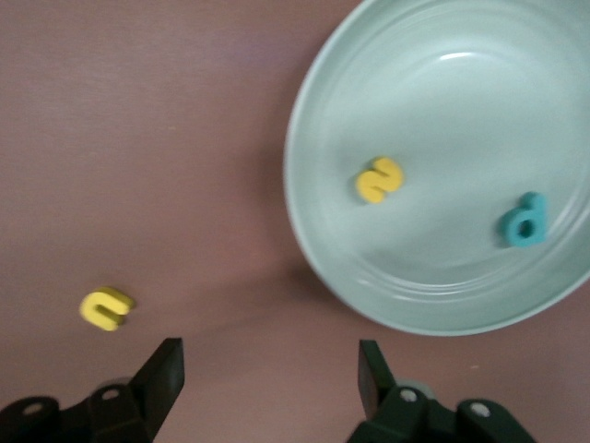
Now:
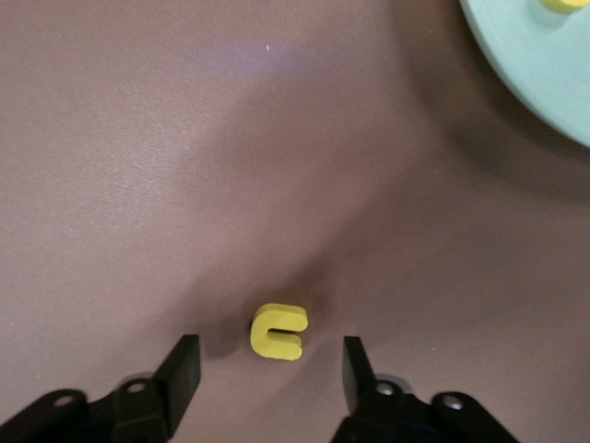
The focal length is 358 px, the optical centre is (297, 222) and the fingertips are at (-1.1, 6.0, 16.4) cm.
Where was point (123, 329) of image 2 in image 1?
out of view
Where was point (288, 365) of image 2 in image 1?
[105, 332]
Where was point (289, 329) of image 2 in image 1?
[113, 310]
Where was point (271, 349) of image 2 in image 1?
[94, 317]
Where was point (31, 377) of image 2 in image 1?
out of view
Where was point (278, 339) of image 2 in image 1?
[101, 313]
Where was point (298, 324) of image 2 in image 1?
[120, 309]
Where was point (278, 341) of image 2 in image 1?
[101, 315]
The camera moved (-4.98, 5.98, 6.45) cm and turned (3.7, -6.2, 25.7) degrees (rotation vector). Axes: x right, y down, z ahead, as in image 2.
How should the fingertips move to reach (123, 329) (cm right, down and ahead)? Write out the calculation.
Same point in image 1: out of view, so can't triangulate
Estimated depth ≈ 16.1 cm
Right of the camera = (x - centre x) × depth / focal length = (123 - 297) × 16.1 / 358 = -7.8 cm
Down from the camera = (y - centre y) × depth / focal length = (329 - 222) × 16.1 / 358 = 4.8 cm
Offset = (right, down, depth) - fingertips = (-7.8, 4.8, 16.1) - (-1.1, 6.0, 16.4) = (-6.7, -1.2, -0.3) cm
Would closing now pinch that exact spot? no
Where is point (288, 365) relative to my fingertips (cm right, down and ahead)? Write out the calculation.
Same point in image 1: (105, 332)
Lens distortion: small
With the camera's turn undone = (105, 332) rotated by (-3.7, 6.2, -25.7) degrees = (216, 416)
Disparity in x = 216 - 288 = -72 px
Pixels from centre = 216 - 297 = -81 px
Depth = (focal length × move right - pixels from centre × move ahead) / disparity = (358 × (-4.98) - (-81) × 6.45) / (-72) = (-1782.84 - (-522.45)) / (-72) = -1260.39 / (-72) = 17.5 cm
Right of the camera = (x - centre x) × depth / focal length = (288 - 297) × 17.5 / 358 = -0.4 cm
Down from the camera = (y - centre y) × depth / focal length = (365 - 222) × 17.5 / 358 = 7.0 cm
Offset = (right, down, depth) - fingertips = (-0.4, 7.0, 17.5) - (-1.1, 6.0, 16.4) = (0.7, 1.0, 1.1) cm
Would closing now pinch that exact spot? maybe
